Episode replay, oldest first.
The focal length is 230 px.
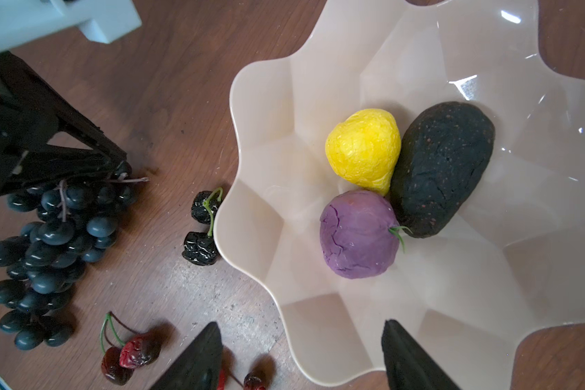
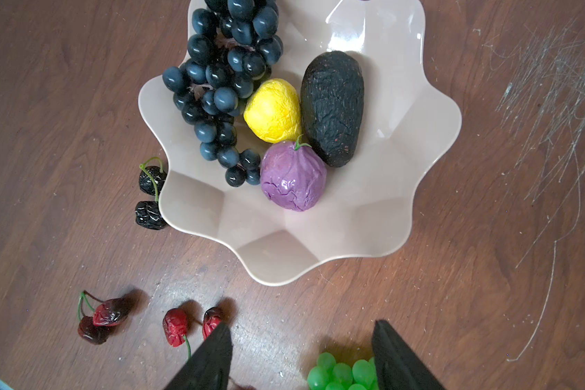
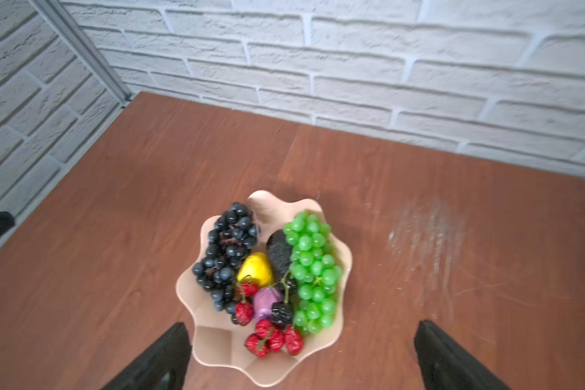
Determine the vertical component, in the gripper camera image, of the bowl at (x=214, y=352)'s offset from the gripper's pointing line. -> down: 21.8 cm
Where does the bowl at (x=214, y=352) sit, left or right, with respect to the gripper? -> left
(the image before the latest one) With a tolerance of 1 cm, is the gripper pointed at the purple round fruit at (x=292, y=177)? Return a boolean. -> false
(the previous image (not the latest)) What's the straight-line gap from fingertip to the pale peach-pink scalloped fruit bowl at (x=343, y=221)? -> 11.9 cm
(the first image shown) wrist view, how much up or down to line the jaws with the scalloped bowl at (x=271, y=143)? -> up: 4.6 cm
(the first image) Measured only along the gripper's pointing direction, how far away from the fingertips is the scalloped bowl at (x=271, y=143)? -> 11.3 cm
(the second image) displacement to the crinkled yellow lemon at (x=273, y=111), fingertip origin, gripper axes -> left: 2.3 cm, up: 6.2 cm, forward: 15.0 cm
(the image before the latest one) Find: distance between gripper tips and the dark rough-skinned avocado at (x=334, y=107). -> 15.8 cm
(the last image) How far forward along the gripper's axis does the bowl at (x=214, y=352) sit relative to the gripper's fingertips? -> 13.0 cm
